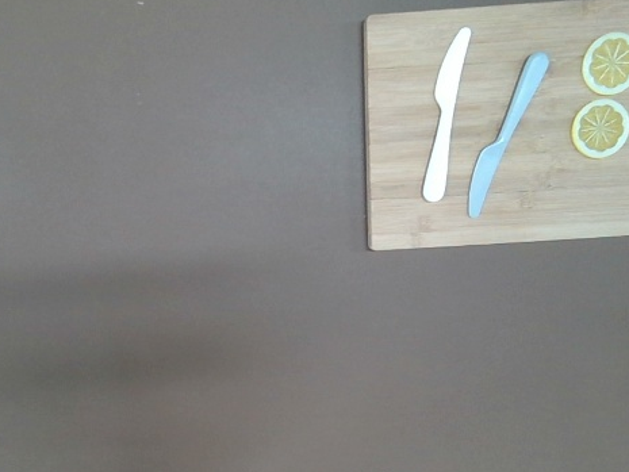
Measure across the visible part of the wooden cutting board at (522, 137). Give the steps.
Physical size ~ 23.8 cm
Opposite edges: (515, 5), (529, 239)
Apparent size = sqrt((529 - 515)**2 + (239 - 5)**2) = 234 px
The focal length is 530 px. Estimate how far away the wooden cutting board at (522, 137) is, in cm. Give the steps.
Distance from the camera = focal length * physical size / apparent size = 530 * 23.8 / 234 = 53.9 cm
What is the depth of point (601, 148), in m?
0.547
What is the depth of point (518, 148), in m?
0.547
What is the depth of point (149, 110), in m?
0.552
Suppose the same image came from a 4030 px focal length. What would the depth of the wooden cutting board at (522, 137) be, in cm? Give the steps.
Distance from the camera = focal length * physical size / apparent size = 4030 * 23.8 / 234 = 409.9 cm
